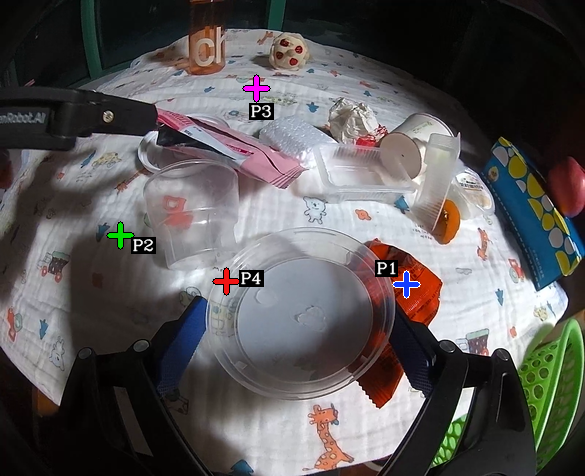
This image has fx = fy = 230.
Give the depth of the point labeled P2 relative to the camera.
14.2 centimetres.

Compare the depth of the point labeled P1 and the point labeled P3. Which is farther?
The point labeled P3.

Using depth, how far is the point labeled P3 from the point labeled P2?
28.4 centimetres.

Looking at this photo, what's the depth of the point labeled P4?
12.6 centimetres.

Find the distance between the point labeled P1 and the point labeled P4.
10.4 centimetres.

